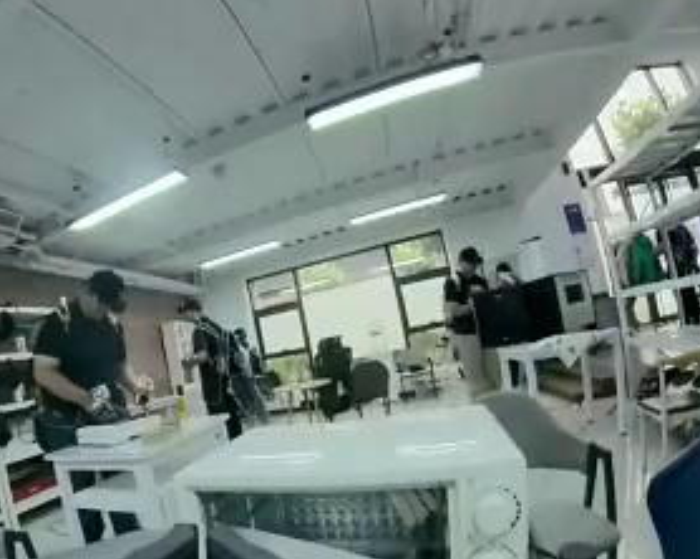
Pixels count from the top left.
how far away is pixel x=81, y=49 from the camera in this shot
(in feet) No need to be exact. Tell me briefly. Roughly 5 feet from the viewpoint.
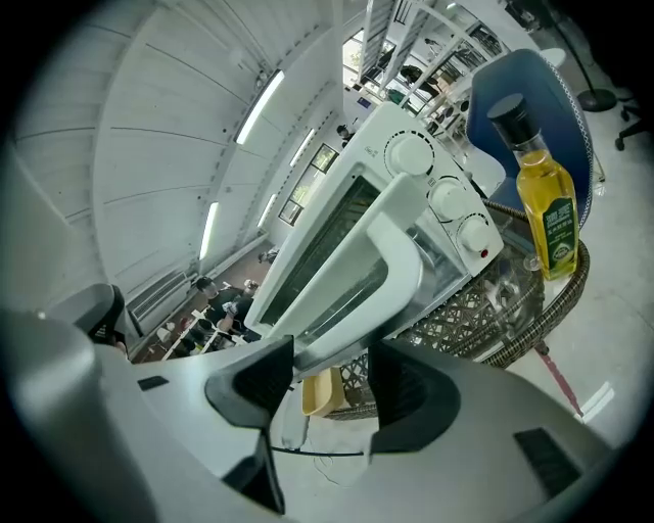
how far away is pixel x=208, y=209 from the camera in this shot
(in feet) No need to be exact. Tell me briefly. Roughly 7 feet from the viewpoint.
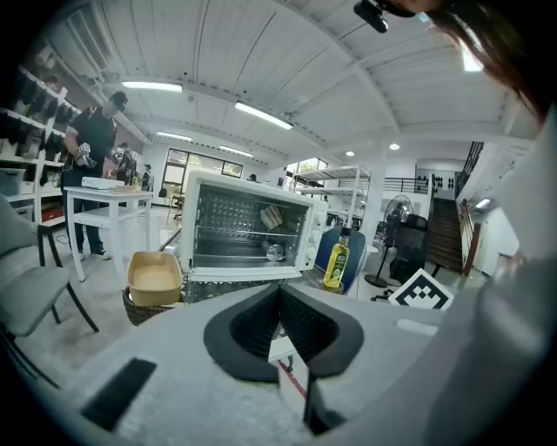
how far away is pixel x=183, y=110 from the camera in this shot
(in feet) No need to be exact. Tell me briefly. Roughly 8 feet from the viewpoint.
